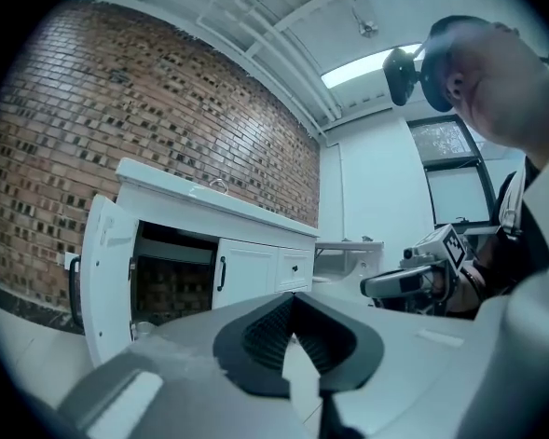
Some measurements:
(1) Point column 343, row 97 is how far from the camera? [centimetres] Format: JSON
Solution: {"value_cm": 152.7}
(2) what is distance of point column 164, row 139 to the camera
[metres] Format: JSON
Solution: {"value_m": 0.689}
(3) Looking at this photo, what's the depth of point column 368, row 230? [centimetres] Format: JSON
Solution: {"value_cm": 136.9}
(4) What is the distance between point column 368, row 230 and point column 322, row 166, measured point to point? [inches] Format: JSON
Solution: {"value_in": 45.8}
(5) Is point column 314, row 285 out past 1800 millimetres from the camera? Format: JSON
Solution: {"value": false}
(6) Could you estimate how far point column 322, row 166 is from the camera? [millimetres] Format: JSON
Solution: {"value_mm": 1974}
